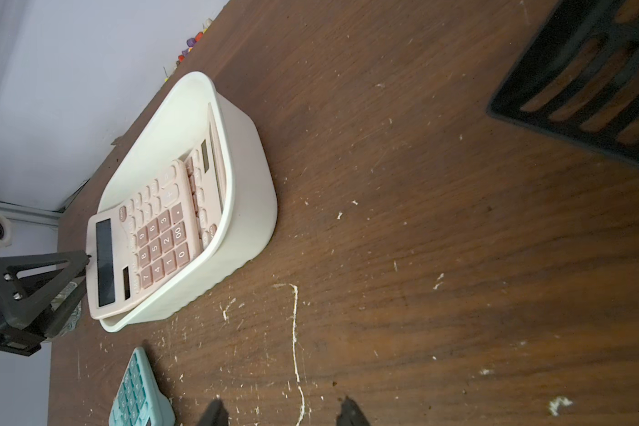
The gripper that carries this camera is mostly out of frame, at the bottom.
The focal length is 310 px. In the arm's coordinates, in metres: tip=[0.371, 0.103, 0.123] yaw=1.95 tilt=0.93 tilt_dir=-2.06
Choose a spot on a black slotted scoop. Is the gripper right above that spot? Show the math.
Black slotted scoop: pixel (608, 83)
Spot straight below the gripper: (410, 369)
Offset right in the image ≈ 0.097 m
Offset up in the image ≈ 0.122 m
Image right, in the arm's axes = (cos(yaw), sin(yaw)) = (cos(1.95), sin(1.95)) = (-0.370, 0.929)
Image up, in the arm's axes = (-sin(yaw), cos(yaw)) = (-0.929, -0.370)
Move = offset right * image right + offset up * image up = 0.097 * (-0.370, 0.929) + 0.122 * (-0.929, -0.370) = (-0.149, 0.045) m
Target = tip + move = (0.371, 0.103) + (-0.149, 0.045) = (0.222, 0.148) m
Distance to move = sqrt((-0.149)^2 + 0.045^2) = 0.156 m
Lined up (within 0.02 m)? 0.156 >= 0.02, so no
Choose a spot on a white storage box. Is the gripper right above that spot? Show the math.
White storage box: pixel (175, 129)
Spot straight below the gripper: (410, 369)
Offset right in the image ≈ -0.193 m
Offset up in the image ≈ 0.194 m
Image right, in the arm's axes = (cos(yaw), sin(yaw)) = (cos(1.95), sin(1.95)) = (-0.370, 0.929)
Image up, in the arm's axes = (-sin(yaw), cos(yaw)) = (-0.929, -0.370)
Move = offset right * image right + offset up * image up = -0.193 * (-0.370, 0.929) + 0.194 * (-0.929, -0.370) = (-0.109, -0.251) m
Target = tip + move = (0.371, 0.103) + (-0.109, -0.251) = (0.262, -0.148) m
Distance to move = sqrt((-0.109)^2 + (-0.251)^2) = 0.274 m
Lined up (within 0.02 m)? 0.274 >= 0.02, so no
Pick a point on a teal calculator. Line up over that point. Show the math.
Teal calculator: pixel (142, 415)
Spot straight below the gripper: (410, 369)
Offset right in the image ≈ -0.279 m
Offset up in the image ≈ -0.073 m
Image right, in the arm's axes = (cos(yaw), sin(yaw)) = (cos(1.95), sin(1.95)) = (-0.370, 0.929)
Image up, in the arm's axes = (-sin(yaw), cos(yaw)) = (-0.929, -0.370)
Move = offset right * image right + offset up * image up = -0.279 * (-0.370, 0.929) + (-0.073) * (-0.929, -0.370) = (0.171, -0.232) m
Target = tip + move = (0.371, 0.103) + (0.171, -0.232) = (0.542, -0.129) m
Distance to move = sqrt(0.171^2 + (-0.232)^2) = 0.288 m
Already lined up (within 0.02 m)? 0.288 >= 0.02, so no
